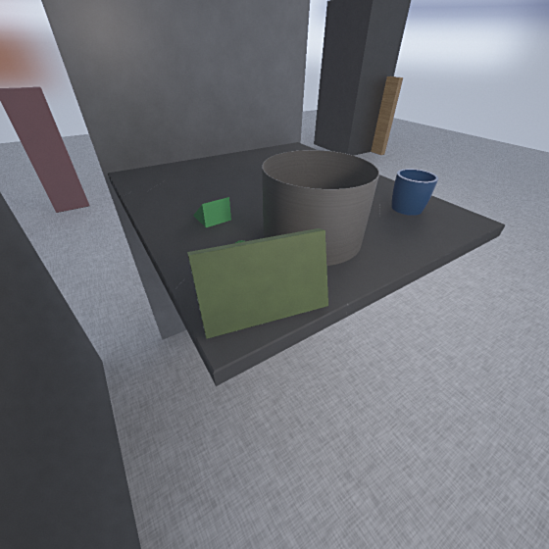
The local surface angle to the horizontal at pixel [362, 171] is 90°.
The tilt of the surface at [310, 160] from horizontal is 90°.
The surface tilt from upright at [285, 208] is 0°.
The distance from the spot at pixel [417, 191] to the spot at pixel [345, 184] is 15.5 cm.
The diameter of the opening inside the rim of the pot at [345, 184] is 18.2 cm.
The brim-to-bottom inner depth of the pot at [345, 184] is 12.4 cm.
